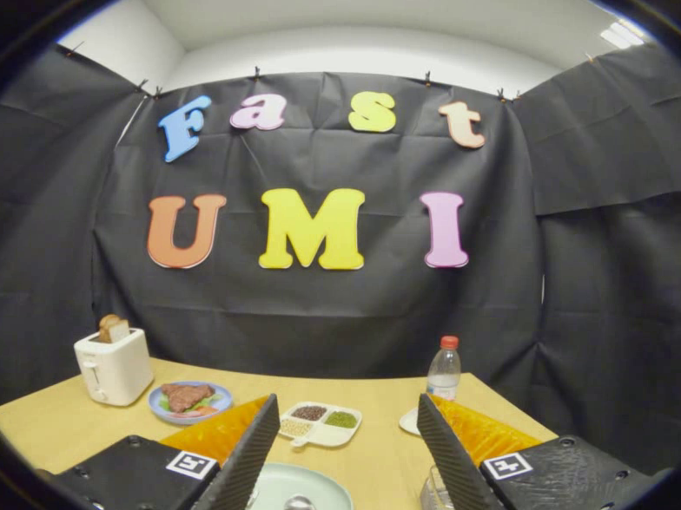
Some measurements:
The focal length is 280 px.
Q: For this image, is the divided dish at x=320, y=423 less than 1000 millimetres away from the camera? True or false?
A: True
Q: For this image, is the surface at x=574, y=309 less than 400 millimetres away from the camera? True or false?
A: False
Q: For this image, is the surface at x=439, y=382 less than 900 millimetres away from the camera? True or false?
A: True
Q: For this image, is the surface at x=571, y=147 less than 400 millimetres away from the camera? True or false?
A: False
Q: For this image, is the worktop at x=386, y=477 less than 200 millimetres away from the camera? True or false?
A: False
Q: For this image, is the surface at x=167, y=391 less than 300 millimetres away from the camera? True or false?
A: False
